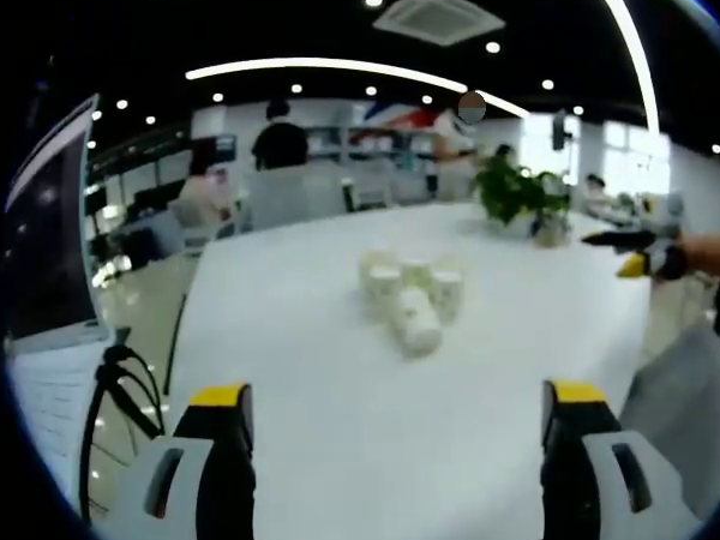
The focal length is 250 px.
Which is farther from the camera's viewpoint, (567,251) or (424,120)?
(424,120)

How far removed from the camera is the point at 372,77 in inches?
178.99

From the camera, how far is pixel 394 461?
20.2 cm

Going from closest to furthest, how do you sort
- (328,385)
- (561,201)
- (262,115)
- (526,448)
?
1. (526,448)
2. (328,385)
3. (561,201)
4. (262,115)

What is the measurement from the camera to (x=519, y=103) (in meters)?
4.01

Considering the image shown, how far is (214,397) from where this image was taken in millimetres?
87

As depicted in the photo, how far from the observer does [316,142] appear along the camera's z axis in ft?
15.44

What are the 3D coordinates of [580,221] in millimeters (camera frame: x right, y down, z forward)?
(1437, -341, 1205)

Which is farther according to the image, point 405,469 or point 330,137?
point 330,137

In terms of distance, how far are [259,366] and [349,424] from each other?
0.17 meters

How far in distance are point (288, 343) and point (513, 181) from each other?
808 millimetres

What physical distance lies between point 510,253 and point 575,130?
5.56 meters

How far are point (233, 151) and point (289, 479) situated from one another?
124.34 inches

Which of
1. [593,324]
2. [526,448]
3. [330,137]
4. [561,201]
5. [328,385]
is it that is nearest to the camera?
[526,448]

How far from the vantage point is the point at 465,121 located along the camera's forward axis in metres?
1.46

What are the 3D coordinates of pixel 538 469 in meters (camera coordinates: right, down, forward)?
(0.175, 0.206, 0.151)

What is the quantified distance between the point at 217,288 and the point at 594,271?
108.2 centimetres

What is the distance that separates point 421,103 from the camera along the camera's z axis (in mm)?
5229

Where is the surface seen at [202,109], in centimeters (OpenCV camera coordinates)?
(-311.3, -302.5, 347.1)

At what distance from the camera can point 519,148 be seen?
455.2 centimetres

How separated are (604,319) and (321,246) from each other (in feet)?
2.62

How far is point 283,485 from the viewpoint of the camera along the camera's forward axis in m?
0.18

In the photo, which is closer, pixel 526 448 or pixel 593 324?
pixel 526 448
